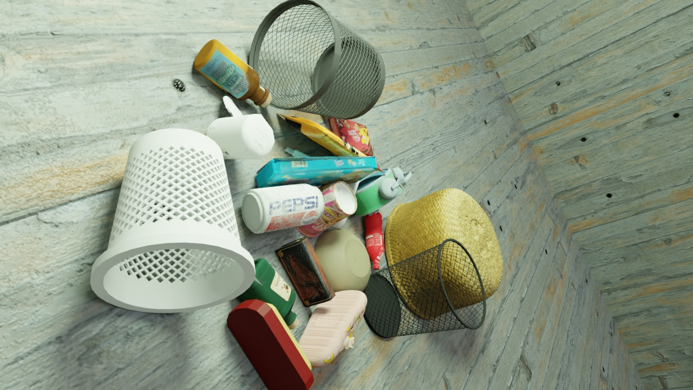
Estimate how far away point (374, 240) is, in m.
1.126
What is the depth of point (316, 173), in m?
0.943
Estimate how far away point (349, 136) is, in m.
1.238
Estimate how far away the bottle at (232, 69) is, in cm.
95.0
